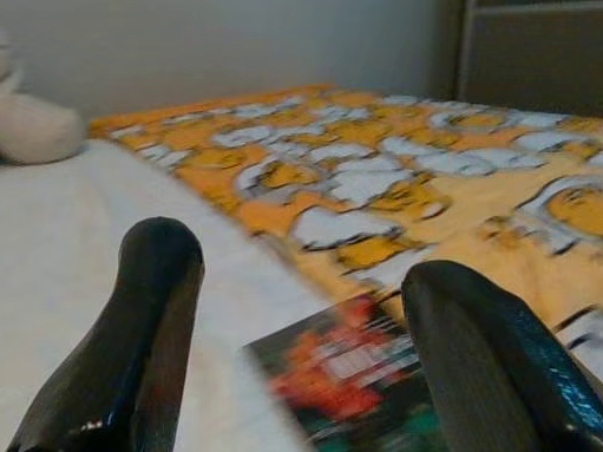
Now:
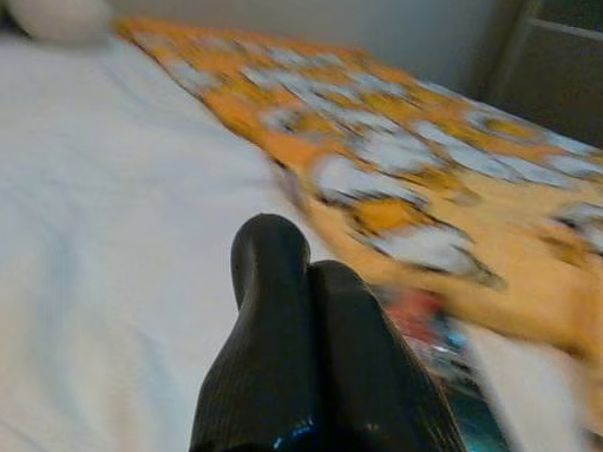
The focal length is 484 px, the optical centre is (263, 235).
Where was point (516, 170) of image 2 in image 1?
[488, 161]
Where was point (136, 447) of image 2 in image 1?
out of view
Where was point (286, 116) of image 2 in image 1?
[259, 172]
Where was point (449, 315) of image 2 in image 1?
hidden
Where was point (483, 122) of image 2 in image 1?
[449, 121]
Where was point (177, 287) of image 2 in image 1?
hidden
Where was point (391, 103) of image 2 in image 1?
[357, 128]
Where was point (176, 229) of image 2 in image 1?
hidden
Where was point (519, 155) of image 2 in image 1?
[490, 145]
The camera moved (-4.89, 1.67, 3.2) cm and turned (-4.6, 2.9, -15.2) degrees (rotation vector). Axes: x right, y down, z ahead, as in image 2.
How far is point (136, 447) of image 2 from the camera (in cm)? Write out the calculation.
Same point in image 1: out of view, so can't triangulate
Estimated depth ~ 26.5 cm
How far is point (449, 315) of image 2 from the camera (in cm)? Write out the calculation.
Same point in image 1: hidden, so can't triangulate
Estimated depth ~ 41.6 cm
